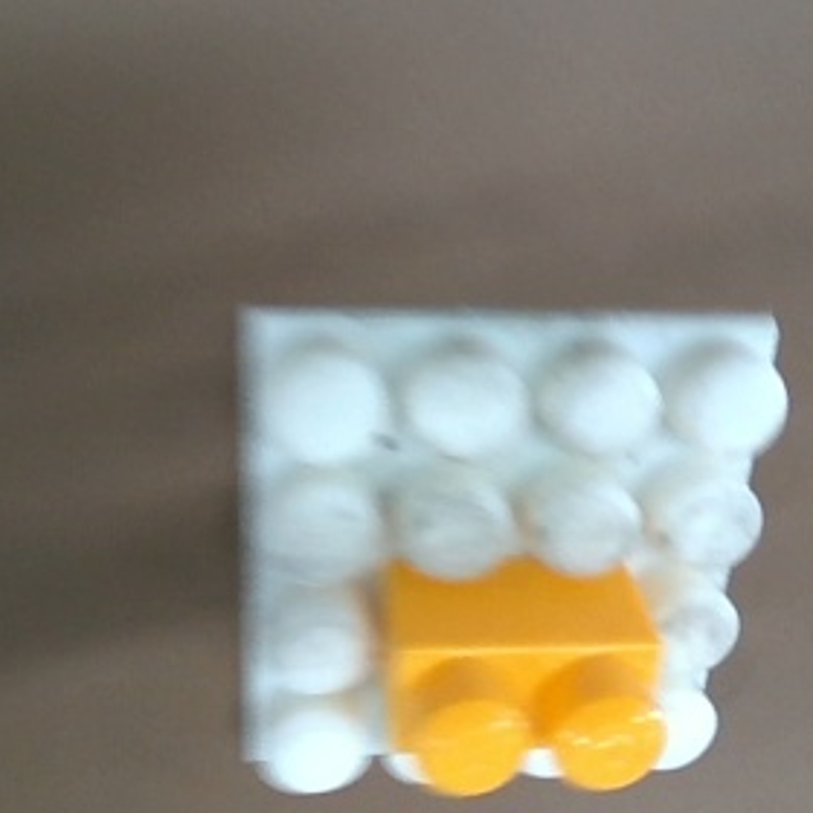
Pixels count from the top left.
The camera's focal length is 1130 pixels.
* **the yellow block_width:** 2.4 inches
